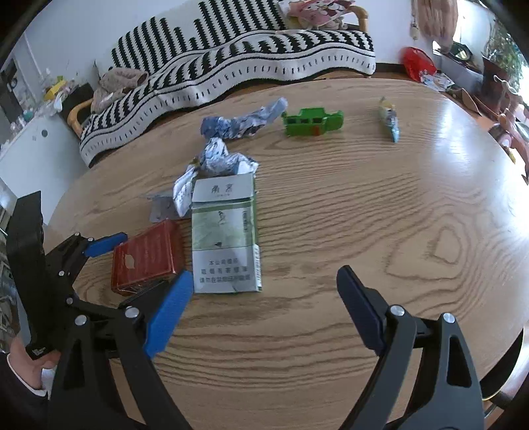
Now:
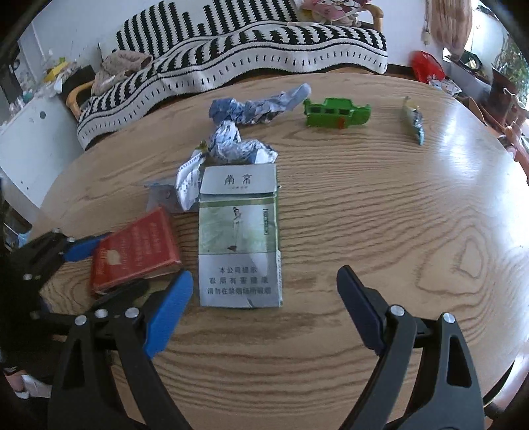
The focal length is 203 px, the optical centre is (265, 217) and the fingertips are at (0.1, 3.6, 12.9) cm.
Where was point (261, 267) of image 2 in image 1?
[241, 258]
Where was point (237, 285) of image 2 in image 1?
[223, 274]
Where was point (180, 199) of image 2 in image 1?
[177, 208]
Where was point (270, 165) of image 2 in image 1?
[250, 175]
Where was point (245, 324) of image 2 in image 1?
[231, 308]
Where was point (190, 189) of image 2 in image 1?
[184, 199]
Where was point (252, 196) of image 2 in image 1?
[233, 201]
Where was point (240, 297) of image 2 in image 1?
[226, 284]
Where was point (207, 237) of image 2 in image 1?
[198, 237]
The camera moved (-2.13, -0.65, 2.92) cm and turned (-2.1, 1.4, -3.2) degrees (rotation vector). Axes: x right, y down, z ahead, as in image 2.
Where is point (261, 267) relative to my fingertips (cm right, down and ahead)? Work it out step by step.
In image 1: (241, 258)
Lens distortion: small
With the camera's turn undone = (241, 258) rotated by (2.1, -1.4, 3.2) degrees = (234, 249)
Shift in x = 234 − 261 = -27 px
Pixels from centre = 234 − 265 = -31 px
Depth = (focal length × move right − pixels from centre × move ahead) / shift = (203 × (-2.13) − (-31) × 2.92) / (-27) = (-432.39 − (-90.52)) / (-27) = -341.87 / (-27) = 12.7 cm
Right of the camera = (x − centre x) × depth / focal length = (261 − 265) × 12.7 / 203 = -0.3 cm
Down from the camera = (y − centre y) × depth / focal length = (267 − 217) × 12.7 / 203 = 3.1 cm
From the fingertips = (right, down, depth) − fingertips = (-0.3, 3.1, 12.7) − (0.1, 3.6, 12.9) = (-0.4, -0.5, -0.2) cm
Between the fingers? yes
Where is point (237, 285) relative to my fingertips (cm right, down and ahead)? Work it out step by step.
In image 1: (223, 274)
Lens distortion: small
With the camera's turn undone = (223, 274) rotated by (2.1, -1.4, 3.2) degrees = (215, 264)
Shift in x = 215 − 237 = -22 px
Pixels from centre = 215 − 265 = -50 px
Depth = (focal length × move right − pixels from centre × move ahead) / shift = (203 × (-2.13) − (-50) × 2.92) / (-22) = (-432.39 − (-146)) / (-22) = -286.39 / (-22) = 13.0 cm
Right of the camera ≈ -1.9 cm
Down from the camera ≈ 4.6 cm
From the fingertips = (right, down, depth) − fingertips = (-1.9, 4.6, 13.0) − (0.1, 3.6, 12.9) = (-2.0, 1.0, 0.1) cm
Between the fingers? yes
